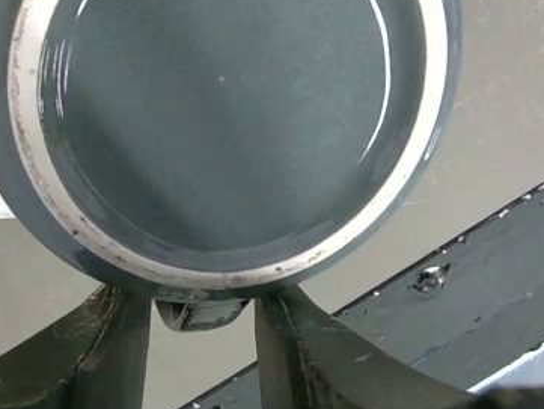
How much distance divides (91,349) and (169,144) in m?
0.03

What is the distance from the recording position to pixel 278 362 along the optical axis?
0.10 metres

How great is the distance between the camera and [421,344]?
0.32 meters

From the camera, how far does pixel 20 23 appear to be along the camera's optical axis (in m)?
0.08

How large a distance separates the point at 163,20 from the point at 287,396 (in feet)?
0.19

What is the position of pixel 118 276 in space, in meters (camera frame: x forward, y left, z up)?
(0.102, 0.027, -0.013)

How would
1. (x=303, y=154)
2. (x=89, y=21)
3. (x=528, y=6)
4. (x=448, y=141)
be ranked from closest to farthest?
(x=89, y=21)
(x=303, y=154)
(x=528, y=6)
(x=448, y=141)

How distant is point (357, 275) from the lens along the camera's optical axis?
276 millimetres

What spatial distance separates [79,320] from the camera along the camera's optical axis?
0.10 metres

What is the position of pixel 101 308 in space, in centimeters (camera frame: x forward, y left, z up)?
(10.5, 3.1, -1.9)

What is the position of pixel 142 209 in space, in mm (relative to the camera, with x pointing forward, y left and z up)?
(98, 22, -1)

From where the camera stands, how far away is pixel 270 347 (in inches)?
4.27

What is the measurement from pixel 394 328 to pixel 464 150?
0.10 m

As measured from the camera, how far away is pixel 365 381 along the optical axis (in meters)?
0.08

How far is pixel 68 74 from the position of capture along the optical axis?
3.29 inches

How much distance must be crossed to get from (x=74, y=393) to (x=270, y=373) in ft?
0.15

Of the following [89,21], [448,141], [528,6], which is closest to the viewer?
[89,21]

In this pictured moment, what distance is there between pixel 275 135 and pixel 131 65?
0.03m

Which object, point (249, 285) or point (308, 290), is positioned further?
point (308, 290)

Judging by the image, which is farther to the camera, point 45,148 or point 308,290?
point 308,290

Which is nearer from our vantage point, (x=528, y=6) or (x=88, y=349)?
(x=88, y=349)

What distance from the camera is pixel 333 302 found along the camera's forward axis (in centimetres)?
27.9

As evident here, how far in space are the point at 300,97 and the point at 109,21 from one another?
33 millimetres
